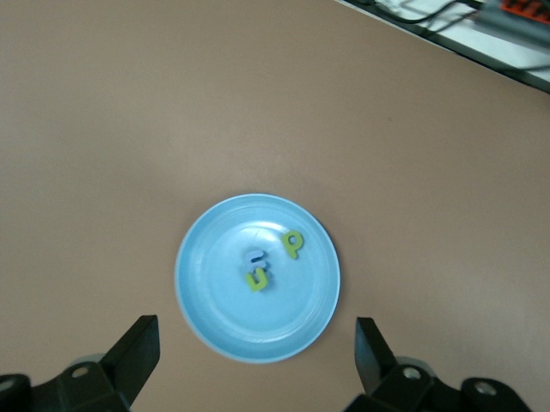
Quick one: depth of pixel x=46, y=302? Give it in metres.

0.464 m

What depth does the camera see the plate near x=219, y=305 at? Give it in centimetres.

42.1 cm

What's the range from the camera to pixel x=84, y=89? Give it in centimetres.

47.9 cm

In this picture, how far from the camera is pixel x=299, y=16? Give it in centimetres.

43.8 cm

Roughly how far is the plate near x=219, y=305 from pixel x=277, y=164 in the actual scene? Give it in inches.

7.6 in

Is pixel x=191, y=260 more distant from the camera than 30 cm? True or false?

true

